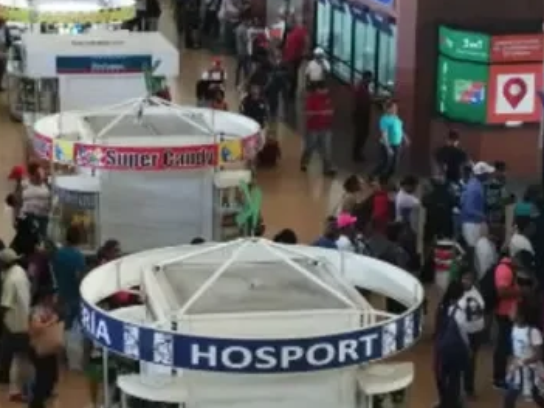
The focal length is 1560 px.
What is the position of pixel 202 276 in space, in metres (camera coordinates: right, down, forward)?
(-0.50, 0.53, 11.25)

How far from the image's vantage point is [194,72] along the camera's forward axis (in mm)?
31907

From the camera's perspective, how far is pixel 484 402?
13672mm

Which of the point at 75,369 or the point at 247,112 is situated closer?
the point at 75,369

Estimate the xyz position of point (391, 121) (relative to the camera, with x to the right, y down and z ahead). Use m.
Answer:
(1.58, -1.09, 20.69)

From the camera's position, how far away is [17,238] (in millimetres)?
15637

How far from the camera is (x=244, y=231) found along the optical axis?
678 inches

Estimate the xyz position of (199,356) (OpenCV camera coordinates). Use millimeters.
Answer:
(-441, 919, 9398)

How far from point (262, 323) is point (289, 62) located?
17.9 metres

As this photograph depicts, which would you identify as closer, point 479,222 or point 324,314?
point 324,314

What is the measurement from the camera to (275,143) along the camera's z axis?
2321 centimetres

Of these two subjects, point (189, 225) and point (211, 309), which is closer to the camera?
point (211, 309)

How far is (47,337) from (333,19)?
52.6 feet

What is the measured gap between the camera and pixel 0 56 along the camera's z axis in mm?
28550

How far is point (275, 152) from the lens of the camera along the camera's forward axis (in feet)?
75.8

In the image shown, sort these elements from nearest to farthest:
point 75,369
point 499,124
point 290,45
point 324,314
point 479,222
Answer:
point 324,314 → point 75,369 → point 479,222 → point 499,124 → point 290,45

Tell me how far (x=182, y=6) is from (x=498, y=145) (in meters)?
15.3

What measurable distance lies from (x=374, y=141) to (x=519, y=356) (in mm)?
12409

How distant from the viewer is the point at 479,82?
72.1ft

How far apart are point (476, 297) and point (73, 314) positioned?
374cm

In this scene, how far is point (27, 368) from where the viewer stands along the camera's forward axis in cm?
1360

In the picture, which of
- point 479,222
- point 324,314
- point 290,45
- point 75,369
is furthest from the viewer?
point 290,45

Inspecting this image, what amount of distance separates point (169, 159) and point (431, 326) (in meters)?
3.23
